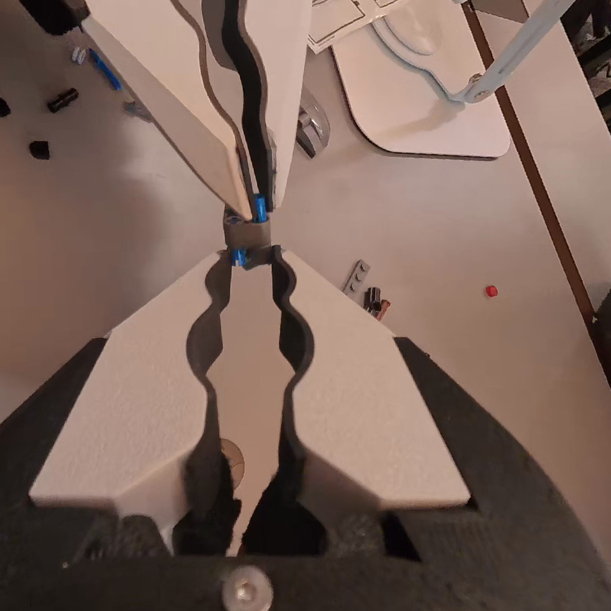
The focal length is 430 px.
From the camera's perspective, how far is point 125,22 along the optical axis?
0.314 feet

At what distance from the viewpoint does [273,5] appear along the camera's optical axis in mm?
110

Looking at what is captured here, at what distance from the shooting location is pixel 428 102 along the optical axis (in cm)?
34.3

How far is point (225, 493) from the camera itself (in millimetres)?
188

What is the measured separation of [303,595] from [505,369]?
0.290m

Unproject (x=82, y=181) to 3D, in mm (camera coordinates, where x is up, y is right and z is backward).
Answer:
(58, -107, -189)

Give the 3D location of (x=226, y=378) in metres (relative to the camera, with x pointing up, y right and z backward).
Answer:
(-0.035, -0.040, -0.203)

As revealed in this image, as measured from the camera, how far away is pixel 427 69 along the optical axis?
34.6cm

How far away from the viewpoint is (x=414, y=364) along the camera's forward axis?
0.302 feet

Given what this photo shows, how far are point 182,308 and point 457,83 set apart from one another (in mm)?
353

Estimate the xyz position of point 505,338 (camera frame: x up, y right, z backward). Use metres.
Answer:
(-0.023, 0.133, -0.320)

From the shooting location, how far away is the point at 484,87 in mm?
335

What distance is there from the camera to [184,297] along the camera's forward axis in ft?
0.339

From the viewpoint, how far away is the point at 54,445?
2.59 inches
